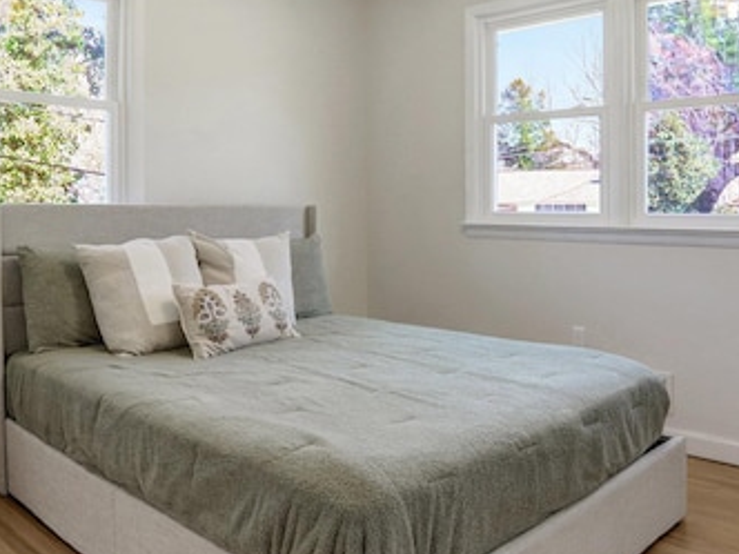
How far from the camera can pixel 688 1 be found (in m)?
3.24

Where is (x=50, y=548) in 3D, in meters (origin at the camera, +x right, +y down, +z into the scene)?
(-1.06, 0.90, 2.49)

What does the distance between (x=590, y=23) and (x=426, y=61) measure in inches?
40.4

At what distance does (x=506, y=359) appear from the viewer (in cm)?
259

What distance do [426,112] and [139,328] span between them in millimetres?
2246

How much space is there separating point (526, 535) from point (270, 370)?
1052 mm

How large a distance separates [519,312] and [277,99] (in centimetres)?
183

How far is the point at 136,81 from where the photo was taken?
347cm

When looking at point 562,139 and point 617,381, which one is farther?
point 562,139

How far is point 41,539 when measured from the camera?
2.56 metres

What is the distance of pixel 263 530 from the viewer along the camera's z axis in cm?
166

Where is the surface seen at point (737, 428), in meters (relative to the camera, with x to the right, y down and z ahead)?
(1.65, 0.67, 3.16)

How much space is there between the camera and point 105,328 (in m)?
2.81

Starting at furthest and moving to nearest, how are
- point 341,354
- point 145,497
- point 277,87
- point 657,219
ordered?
point 277,87
point 657,219
point 341,354
point 145,497

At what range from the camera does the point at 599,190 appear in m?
3.58

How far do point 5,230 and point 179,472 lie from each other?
156 cm

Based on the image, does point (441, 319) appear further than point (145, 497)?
Yes

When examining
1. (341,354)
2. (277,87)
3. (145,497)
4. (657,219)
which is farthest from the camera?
(277,87)

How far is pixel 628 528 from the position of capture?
2251 millimetres

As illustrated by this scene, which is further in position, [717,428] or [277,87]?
[277,87]

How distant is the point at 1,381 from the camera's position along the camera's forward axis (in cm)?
292

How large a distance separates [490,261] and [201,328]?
183 centimetres

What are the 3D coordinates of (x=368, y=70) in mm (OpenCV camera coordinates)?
(-2, -1342, 4579)
